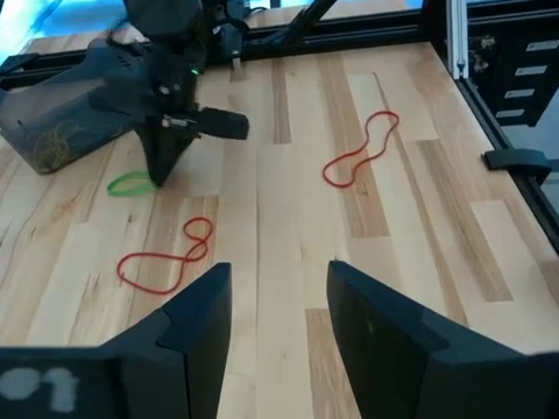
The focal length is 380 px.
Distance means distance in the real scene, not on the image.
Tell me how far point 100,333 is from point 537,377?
36.5 centimetres

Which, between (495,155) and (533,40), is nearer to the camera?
(495,155)

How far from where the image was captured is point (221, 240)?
39.6 centimetres

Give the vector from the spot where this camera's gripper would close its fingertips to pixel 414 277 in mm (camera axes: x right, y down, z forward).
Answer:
(122, 42, 247)

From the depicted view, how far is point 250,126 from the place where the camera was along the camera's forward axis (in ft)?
1.693

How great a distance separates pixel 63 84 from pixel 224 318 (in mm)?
571

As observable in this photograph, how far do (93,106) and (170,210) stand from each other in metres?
0.145

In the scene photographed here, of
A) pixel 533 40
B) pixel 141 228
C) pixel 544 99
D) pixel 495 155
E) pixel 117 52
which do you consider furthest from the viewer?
pixel 544 99

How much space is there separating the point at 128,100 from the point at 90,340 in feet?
0.781

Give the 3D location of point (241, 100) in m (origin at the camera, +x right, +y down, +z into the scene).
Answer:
(-0.057, -0.161, 0.556)

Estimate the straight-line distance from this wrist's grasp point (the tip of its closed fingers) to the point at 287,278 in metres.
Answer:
0.258

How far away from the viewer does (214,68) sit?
62.1cm

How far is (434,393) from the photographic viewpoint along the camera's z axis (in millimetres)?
59

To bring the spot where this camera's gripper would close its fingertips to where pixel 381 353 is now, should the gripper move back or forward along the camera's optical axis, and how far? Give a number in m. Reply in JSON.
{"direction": "back", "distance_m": 0.034}

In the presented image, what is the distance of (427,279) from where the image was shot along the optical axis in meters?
0.354

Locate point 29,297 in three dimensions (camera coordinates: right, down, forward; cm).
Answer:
(-25.6, 9.0, 36.3)

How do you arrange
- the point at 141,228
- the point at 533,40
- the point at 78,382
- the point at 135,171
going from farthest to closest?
1. the point at 533,40
2. the point at 135,171
3. the point at 141,228
4. the point at 78,382

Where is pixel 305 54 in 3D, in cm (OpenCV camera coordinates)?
(4.2, -25.6, 62.7)

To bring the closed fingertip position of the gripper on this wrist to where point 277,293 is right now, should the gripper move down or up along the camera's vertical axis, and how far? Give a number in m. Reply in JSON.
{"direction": "down", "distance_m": 0.059}

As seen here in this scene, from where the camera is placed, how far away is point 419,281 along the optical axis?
35.5 cm

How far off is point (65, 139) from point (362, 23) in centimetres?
50.4

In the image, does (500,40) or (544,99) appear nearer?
(500,40)

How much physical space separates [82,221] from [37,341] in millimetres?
144

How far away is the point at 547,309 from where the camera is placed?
0.331 m

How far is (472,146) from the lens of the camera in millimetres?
464

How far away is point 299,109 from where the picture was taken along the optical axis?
20.93 inches

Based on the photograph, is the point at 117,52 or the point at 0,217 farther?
the point at 117,52
